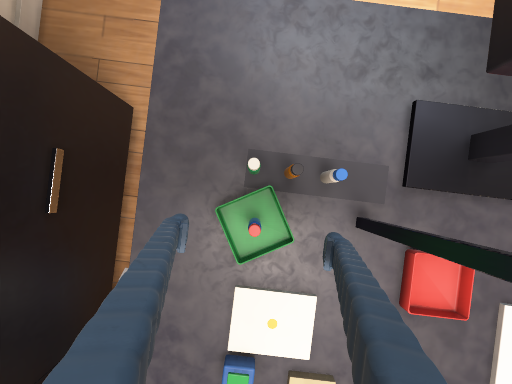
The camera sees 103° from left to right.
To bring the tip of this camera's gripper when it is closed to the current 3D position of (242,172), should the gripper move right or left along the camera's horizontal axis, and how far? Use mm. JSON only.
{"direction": "left", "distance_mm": 30}

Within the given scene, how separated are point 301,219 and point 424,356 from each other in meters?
0.381

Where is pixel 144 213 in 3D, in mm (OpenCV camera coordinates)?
(-247, 48, 454)

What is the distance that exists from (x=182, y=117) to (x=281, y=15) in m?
0.315

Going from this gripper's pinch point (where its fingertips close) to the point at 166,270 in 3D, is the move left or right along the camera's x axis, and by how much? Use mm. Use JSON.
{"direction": "left", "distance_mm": 56}

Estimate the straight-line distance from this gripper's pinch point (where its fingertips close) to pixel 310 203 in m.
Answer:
0.205

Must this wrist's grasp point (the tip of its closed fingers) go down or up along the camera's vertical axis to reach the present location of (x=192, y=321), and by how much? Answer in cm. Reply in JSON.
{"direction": "down", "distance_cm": 22.0}

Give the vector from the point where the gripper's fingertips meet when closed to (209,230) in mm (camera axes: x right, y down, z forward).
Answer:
(-103, 18, 159)

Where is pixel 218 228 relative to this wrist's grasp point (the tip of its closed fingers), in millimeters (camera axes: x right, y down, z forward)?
(-83, 13, 159)

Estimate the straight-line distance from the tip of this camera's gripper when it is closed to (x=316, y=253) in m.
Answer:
0.221

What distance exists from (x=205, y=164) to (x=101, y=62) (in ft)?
4.283

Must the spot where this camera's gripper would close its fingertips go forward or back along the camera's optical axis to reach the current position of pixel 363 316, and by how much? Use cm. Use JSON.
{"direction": "back", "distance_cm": 19.5}

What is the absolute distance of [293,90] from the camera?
0.455 meters

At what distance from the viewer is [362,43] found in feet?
1.494

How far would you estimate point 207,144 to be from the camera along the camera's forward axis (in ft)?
1.490

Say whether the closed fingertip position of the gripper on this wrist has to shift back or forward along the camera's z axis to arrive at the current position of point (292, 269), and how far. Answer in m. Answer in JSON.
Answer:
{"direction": "forward", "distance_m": 0.160}

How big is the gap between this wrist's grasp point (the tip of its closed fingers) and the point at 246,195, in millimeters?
144

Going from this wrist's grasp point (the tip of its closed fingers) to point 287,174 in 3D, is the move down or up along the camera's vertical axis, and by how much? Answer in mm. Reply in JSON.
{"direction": "up", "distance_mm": 103}

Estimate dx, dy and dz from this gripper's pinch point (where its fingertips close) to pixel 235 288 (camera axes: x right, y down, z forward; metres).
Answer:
(-0.044, 0.141, 0.148)

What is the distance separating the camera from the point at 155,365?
455 mm
